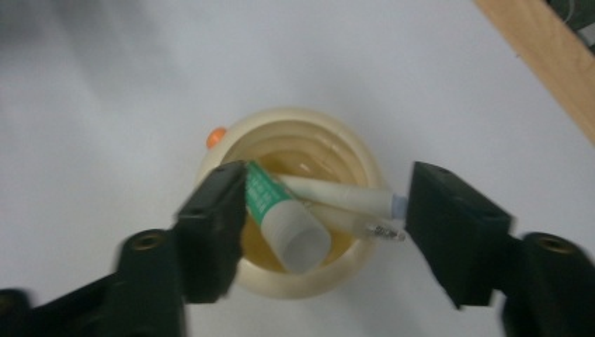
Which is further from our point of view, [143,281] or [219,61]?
[219,61]

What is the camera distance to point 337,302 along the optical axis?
23.1 centimetres

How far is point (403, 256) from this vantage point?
0.242 meters

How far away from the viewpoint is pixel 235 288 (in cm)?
23.0

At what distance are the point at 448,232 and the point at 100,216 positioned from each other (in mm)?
253

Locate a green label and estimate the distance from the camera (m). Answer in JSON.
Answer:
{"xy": [265, 193], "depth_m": 0.154}

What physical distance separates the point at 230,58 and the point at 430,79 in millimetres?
187

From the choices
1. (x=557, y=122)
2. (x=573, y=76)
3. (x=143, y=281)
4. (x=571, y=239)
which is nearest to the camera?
(x=143, y=281)

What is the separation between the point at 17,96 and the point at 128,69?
93 mm

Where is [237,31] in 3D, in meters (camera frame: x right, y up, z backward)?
(-0.056, 0.129, -0.288)

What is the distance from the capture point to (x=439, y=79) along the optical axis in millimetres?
286

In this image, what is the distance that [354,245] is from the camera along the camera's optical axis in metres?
0.146

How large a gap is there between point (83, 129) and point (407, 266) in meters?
0.290

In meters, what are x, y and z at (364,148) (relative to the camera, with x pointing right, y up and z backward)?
(0.036, 0.011, -0.163)

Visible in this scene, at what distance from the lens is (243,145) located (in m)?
0.166

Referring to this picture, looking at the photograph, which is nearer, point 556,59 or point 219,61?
point 219,61

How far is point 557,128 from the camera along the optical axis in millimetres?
279

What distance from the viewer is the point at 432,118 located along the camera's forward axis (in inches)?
10.82
